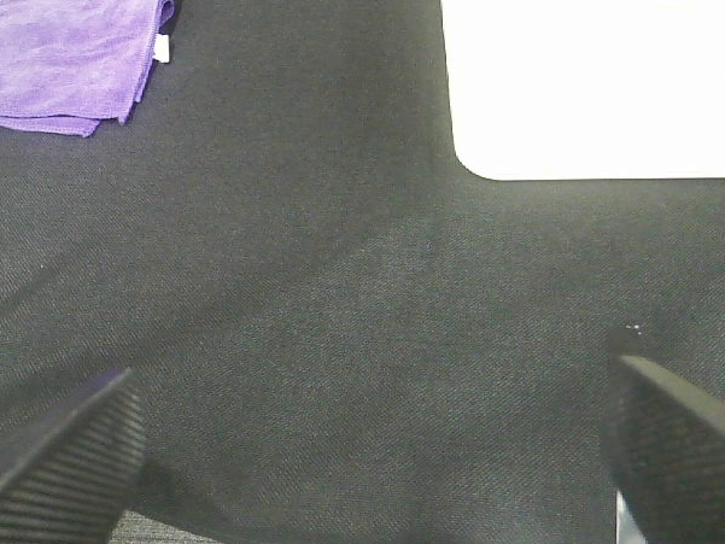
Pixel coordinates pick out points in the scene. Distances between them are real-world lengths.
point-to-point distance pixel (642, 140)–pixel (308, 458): 31.6cm
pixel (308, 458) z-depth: 33.3cm
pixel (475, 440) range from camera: 33.6cm
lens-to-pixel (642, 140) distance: 42.9cm
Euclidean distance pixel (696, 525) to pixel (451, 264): 31.3cm
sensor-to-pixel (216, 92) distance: 48.9cm
